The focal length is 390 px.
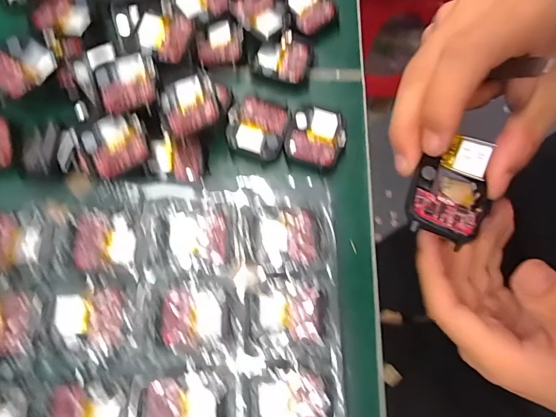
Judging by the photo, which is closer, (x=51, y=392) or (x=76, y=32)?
(x=51, y=392)

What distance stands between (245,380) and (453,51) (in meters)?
0.195

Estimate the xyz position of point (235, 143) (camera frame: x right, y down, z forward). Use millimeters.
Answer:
(-28, -44, 266)

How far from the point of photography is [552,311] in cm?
17.4

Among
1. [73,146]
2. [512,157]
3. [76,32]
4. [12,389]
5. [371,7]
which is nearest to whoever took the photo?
[512,157]

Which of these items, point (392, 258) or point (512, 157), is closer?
point (512, 157)

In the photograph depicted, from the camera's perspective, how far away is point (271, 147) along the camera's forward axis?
0.869 feet

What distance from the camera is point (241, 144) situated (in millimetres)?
265

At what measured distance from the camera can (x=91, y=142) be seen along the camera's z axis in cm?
24.5

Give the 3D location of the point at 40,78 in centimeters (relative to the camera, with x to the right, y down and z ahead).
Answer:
(-15.0, -8.3, 26.0)

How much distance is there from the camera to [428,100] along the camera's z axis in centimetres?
16.3

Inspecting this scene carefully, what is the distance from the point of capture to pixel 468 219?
7.03 inches

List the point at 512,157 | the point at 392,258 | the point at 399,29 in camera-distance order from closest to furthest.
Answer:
1. the point at 512,157
2. the point at 392,258
3. the point at 399,29

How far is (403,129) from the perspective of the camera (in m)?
0.183

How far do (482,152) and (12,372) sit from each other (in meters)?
0.271

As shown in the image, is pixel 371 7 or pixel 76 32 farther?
pixel 371 7

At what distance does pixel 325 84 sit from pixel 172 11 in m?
0.116

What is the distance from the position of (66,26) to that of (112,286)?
184 millimetres

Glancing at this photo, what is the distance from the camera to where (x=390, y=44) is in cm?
115.5

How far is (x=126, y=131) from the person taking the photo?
0.248 metres

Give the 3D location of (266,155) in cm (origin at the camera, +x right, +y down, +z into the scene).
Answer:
(-0.7, -3.6, 26.4)

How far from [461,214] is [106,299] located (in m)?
0.199

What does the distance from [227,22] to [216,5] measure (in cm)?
1.4
